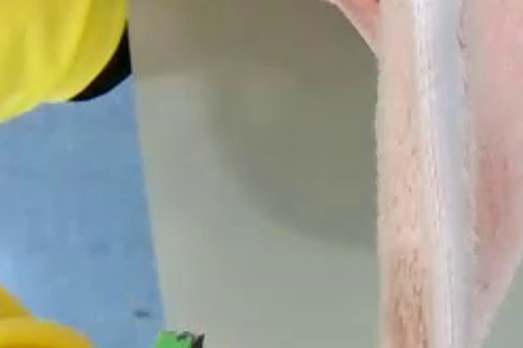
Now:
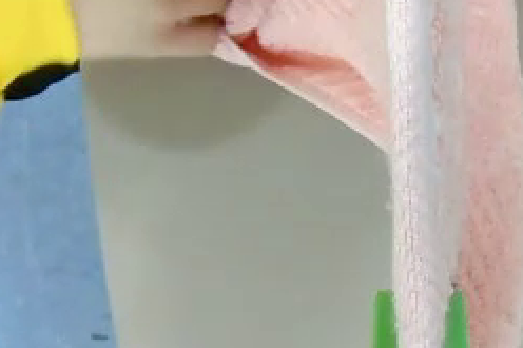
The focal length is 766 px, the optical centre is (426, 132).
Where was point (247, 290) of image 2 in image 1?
[294, 256]
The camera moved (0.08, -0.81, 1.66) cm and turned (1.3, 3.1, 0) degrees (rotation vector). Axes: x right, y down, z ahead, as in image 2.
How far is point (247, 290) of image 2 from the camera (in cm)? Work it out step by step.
In image 1: (294, 256)
Lens distortion: too large to triangulate
Depth ≈ 53.6 cm
